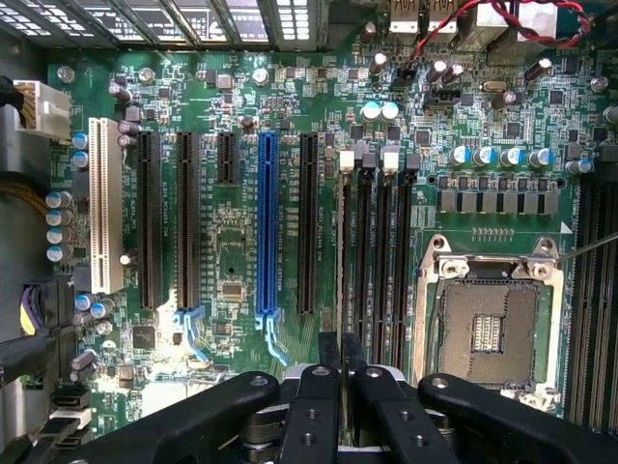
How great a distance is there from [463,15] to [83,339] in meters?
0.248

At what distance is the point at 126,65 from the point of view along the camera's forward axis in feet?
0.624

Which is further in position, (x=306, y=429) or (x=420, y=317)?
(x=420, y=317)

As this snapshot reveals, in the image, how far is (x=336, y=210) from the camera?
194 millimetres

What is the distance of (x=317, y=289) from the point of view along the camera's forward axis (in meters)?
0.198

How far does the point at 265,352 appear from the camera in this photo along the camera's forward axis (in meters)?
0.201

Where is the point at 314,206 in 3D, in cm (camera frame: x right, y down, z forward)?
(0.3, -1.5, 19.1)

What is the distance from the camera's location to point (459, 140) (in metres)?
0.192

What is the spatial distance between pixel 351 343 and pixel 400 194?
8.2 cm

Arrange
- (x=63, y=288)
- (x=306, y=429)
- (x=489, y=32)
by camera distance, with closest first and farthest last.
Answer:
(x=306, y=429), (x=489, y=32), (x=63, y=288)

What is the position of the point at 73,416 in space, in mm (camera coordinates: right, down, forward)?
(-123, 94, 197)

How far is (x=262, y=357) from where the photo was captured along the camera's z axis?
201 millimetres

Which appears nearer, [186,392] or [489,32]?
[489,32]

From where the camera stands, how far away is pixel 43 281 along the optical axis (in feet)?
0.594

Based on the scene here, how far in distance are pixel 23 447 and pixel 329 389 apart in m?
0.199

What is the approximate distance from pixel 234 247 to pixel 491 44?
0.526 feet

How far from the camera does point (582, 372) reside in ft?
0.650
